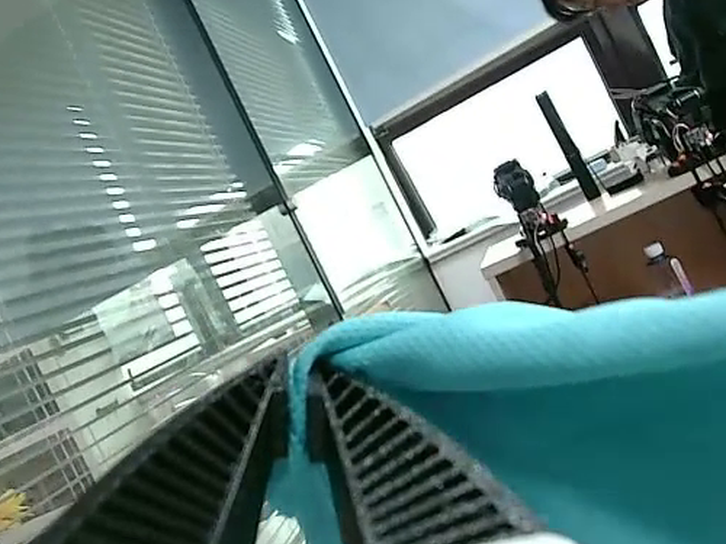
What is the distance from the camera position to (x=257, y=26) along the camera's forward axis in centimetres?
193.9

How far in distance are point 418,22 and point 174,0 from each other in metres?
1.034

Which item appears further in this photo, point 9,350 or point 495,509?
point 9,350

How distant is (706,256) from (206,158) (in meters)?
1.108

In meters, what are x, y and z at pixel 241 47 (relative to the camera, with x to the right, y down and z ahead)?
(-0.335, -0.621, 1.792)

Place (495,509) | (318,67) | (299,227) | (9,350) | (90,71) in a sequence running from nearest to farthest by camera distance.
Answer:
(495,509) < (9,350) < (90,71) < (299,227) < (318,67)

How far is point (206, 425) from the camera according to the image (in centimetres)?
10.4

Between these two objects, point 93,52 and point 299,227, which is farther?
point 299,227

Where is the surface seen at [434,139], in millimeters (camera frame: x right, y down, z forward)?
(274, -504, 2505)

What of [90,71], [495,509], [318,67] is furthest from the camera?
[318,67]

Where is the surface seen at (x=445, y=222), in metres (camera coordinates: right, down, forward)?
(0.317, -0.191, 2.544)

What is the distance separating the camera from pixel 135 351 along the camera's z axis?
100.9cm

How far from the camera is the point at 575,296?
157.0cm

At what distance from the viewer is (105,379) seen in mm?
936

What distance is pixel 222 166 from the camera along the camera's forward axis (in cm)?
145.6

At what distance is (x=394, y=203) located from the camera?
2.400 meters

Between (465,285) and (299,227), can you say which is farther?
(465,285)

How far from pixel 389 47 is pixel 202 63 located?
99.5cm

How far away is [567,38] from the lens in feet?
7.294

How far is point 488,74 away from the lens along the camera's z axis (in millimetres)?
2325

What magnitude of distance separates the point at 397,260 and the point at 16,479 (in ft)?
5.092

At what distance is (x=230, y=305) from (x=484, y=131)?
4.868 ft

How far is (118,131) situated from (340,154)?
1024 mm
